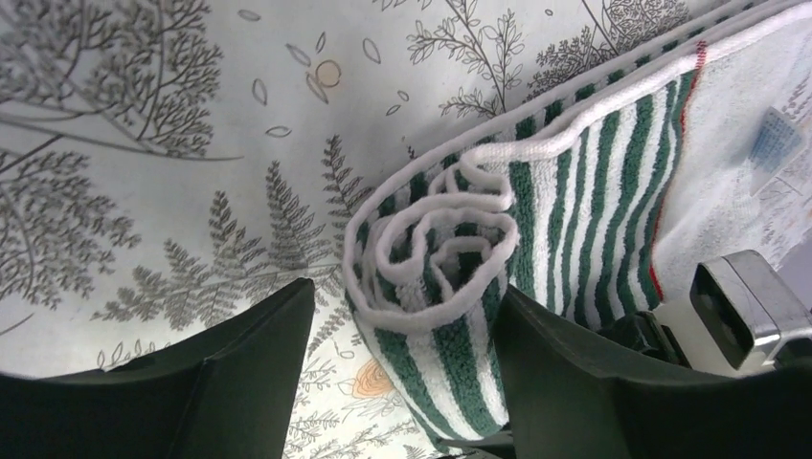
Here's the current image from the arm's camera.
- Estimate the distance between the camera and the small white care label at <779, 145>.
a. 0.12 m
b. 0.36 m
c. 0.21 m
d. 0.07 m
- c. 0.21 m
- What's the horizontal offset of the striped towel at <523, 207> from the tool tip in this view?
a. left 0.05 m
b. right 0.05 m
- b. right 0.05 m
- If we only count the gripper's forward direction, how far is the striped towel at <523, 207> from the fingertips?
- 0.03 m
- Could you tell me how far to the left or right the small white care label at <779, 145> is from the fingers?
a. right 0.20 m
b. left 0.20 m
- a. right 0.20 m
